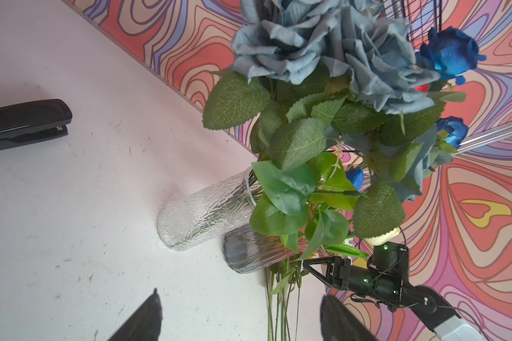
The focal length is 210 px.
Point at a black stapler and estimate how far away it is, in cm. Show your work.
Position in the image: (22, 124)
Endpoints: (6, 106), (14, 146)
Span in pixels = sqrt((14 - 6)^2 + (146 - 106)^2) = 41 px
Actual span ≈ 4.4 cm
Distance = focal length * actual span / span in pixels = 210 * 4.4 / 41 = 22.5 cm
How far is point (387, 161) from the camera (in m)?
0.19
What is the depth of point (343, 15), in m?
0.14
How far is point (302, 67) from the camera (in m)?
0.13
